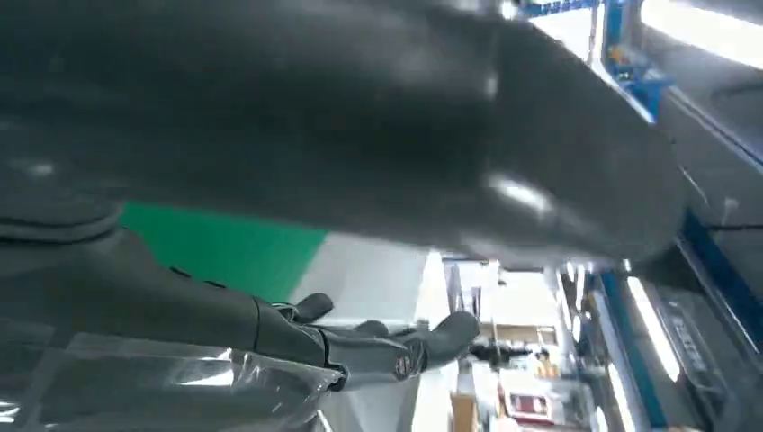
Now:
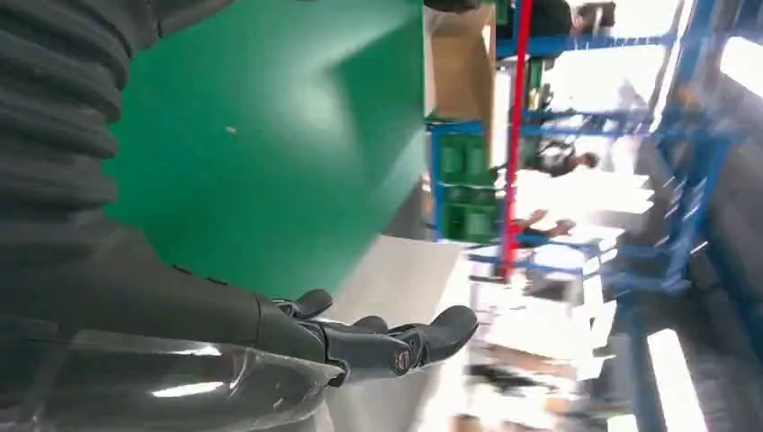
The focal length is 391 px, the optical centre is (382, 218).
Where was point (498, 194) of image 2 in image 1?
hidden
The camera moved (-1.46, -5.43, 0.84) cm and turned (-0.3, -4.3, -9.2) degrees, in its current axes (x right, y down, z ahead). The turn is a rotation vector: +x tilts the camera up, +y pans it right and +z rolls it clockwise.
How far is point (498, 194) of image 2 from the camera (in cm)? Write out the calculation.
Same point in image 1: hidden, so can't triangulate
Depth by eye ≈ 292.2 cm
